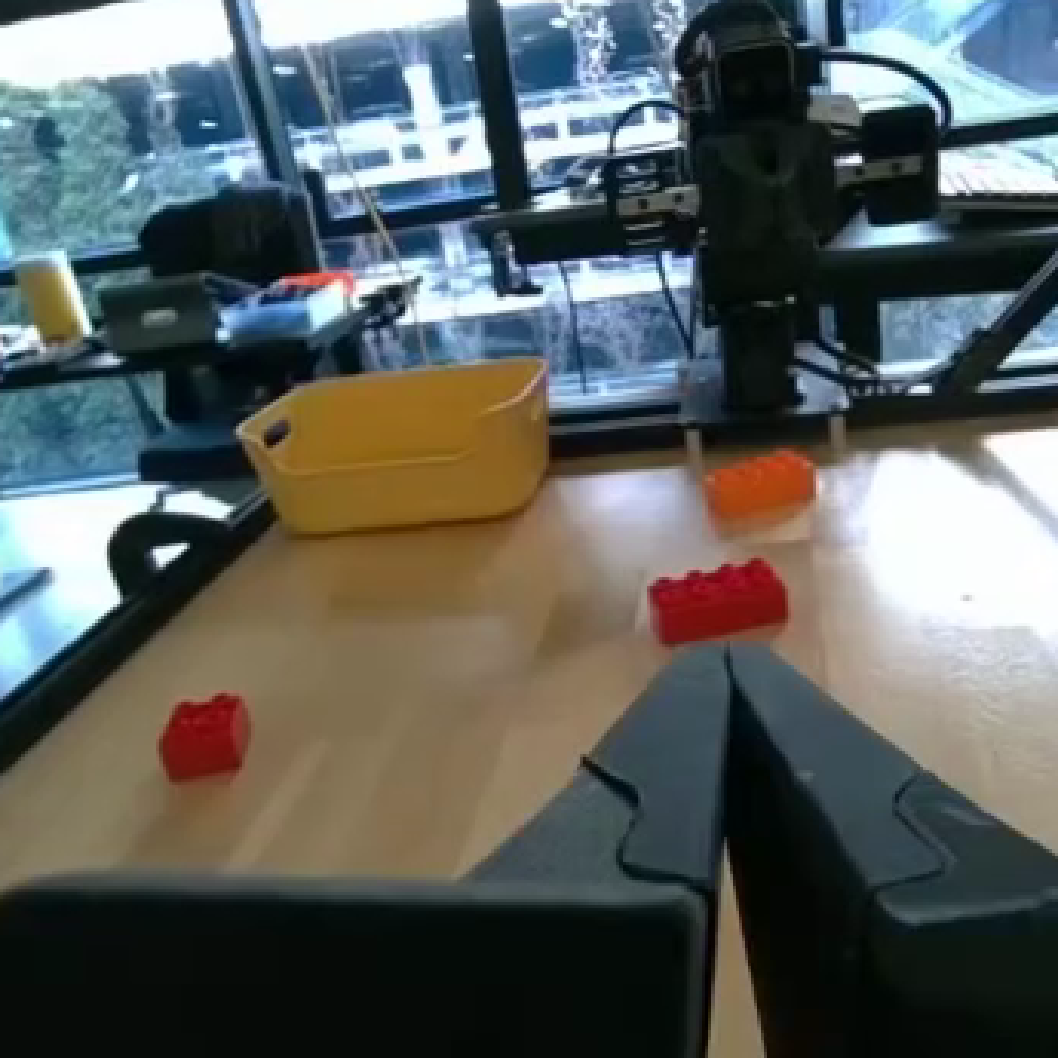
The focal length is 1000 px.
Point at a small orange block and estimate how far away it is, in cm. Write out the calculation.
Pixel: (762, 486)
Endpoints: (707, 496), (814, 472)
Apparent size = √((814 - 707)² + (496 - 472)²) = 110 px
True size ≈ 7.2 cm
Distance = focal length · true size / apparent size = 1000 · 7.2 / 110 = 65.5 cm
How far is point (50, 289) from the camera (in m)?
2.314
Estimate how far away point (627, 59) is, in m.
3.021
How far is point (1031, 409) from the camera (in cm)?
73.3
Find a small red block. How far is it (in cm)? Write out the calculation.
Pixel: (722, 602)
Endpoints: (651, 615), (783, 588)
Apparent size = √((783 - 651)² + (615 - 588)²) = 135 px
True size ≈ 6.8 cm
Distance = focal length · true size / apparent size = 1000 · 6.8 / 135 = 50.4 cm
